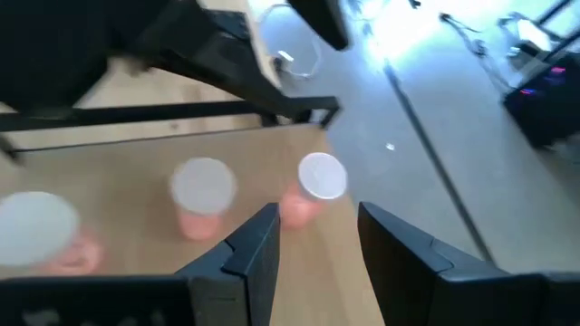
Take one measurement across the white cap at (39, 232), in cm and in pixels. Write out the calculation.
Actual size ≈ 2.5 cm
Edge pixels: (39, 192), (39, 262)
Size in pixels = 262 - 192 = 70 px
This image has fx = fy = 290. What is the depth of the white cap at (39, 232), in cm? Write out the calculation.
Depth = focal length × actual size / size in pixels = 290 × 2.5 / 70 = 10.4 cm
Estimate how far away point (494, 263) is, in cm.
153.2
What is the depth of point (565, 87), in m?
1.905
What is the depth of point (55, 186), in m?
0.162
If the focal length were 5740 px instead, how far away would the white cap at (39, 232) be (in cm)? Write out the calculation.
Depth = focal length × actual size / size in pixels = 5740 × 2.5 / 70 = 205.0 cm
